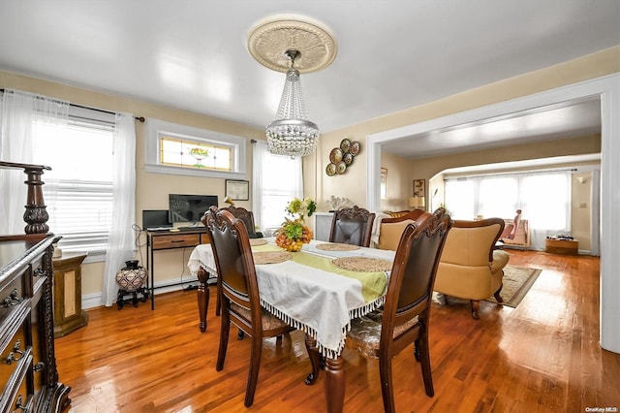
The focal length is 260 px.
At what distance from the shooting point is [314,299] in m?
1.24

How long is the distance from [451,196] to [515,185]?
1637 mm

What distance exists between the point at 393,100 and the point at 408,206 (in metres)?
4.65

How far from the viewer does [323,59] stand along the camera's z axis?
6.87 ft

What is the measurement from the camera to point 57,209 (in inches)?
108

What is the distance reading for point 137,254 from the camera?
3229 millimetres

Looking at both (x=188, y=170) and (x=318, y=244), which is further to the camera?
(x=188, y=170)

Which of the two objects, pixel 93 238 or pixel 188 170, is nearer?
pixel 93 238

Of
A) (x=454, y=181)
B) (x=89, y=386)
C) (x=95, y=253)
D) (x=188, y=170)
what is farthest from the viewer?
(x=454, y=181)

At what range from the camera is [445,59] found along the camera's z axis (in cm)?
233

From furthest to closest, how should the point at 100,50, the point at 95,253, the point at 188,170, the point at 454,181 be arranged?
the point at 454,181
the point at 188,170
the point at 95,253
the point at 100,50

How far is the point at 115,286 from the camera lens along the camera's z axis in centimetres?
298

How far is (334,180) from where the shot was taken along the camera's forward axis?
4.49 meters

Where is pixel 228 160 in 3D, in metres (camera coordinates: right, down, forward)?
(-1.32, -0.74, 4.11)

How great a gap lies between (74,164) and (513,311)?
201 inches

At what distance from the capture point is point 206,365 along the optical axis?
184 centimetres

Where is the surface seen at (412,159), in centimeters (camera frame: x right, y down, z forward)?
(300, -138, 749)

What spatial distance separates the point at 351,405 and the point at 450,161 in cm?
677

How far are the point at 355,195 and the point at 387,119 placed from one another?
48.6 inches

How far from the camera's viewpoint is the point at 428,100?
322 cm

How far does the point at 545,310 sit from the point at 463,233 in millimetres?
1338

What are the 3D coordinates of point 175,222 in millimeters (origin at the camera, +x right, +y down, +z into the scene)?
(-1838, 219, 3498)

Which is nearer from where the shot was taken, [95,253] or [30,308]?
[30,308]
